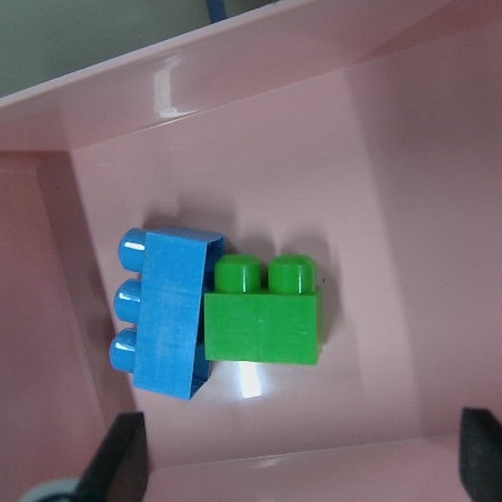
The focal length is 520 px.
**Question:** How far to go forward till I'm level with the box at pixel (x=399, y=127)?
**Answer:** Approx. 14.1 centimeters.

**Question:** Can you see if the box is left of the fingertips?
**Answer:** No.

